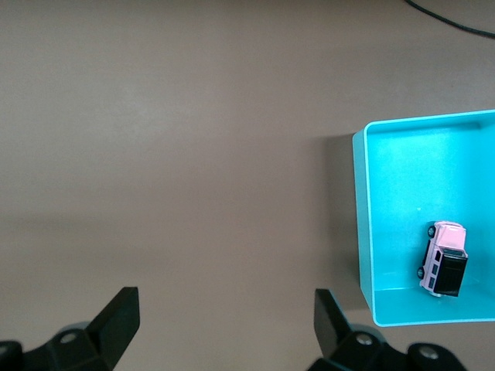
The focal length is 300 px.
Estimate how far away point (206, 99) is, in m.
0.543
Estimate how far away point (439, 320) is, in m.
0.455
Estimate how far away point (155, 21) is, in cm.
53.3
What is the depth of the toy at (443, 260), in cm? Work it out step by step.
True size ~ 12.9 cm
Opposite edges: (434, 295), (453, 223)
Size in the image = sqrt((453 - 434)**2 + (295 - 223)**2) = 74 px
Depth = focal length * true size / size in the image = 300 * 12.9 / 74 = 52.3 cm
